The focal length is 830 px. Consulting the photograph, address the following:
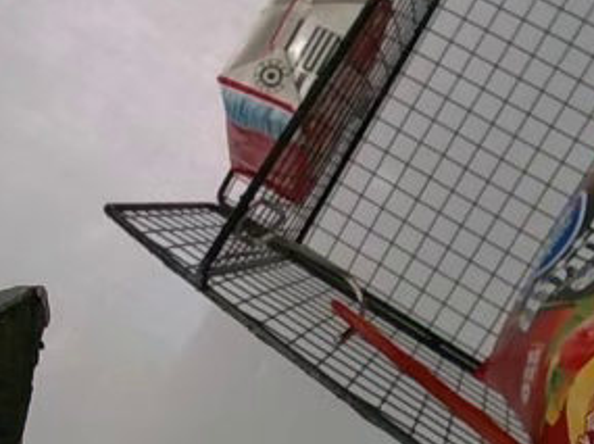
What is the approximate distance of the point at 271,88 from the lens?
0.320m

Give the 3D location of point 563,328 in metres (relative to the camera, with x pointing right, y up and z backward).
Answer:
(0.093, -0.037, -0.290)

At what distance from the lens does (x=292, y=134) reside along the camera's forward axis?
319mm

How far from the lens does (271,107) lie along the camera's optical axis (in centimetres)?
32.1

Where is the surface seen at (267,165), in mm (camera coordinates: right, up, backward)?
(-11, 21, -308)

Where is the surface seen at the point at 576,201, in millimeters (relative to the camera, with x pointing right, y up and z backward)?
(119, 9, -357)

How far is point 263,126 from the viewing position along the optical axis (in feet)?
1.082

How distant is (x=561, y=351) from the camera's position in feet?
0.912

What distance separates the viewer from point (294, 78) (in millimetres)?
320

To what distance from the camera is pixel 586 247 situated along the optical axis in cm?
31.7

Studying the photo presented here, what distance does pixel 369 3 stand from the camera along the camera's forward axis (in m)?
0.320

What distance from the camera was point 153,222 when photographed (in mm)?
361
